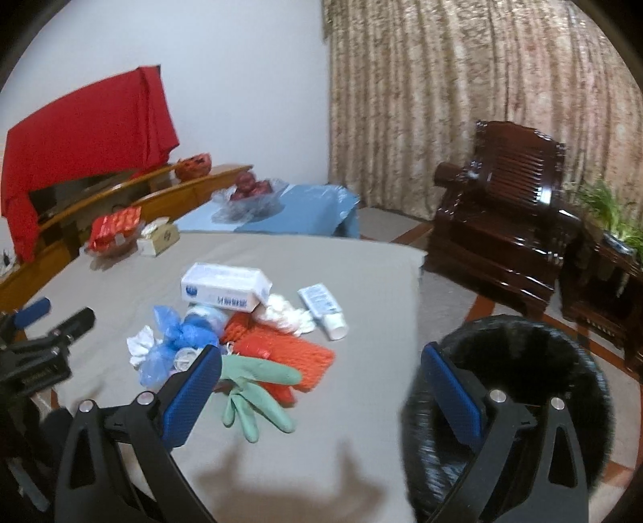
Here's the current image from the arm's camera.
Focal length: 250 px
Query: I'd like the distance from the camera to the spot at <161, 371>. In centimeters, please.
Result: 24.1cm
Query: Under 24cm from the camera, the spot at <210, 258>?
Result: nope
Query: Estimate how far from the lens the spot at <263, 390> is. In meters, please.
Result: 0.235m
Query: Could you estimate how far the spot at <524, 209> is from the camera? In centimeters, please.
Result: 118.6cm
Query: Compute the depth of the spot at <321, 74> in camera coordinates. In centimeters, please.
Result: 196.3cm
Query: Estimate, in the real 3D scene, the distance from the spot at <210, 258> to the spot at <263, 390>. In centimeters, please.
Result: 41.7cm
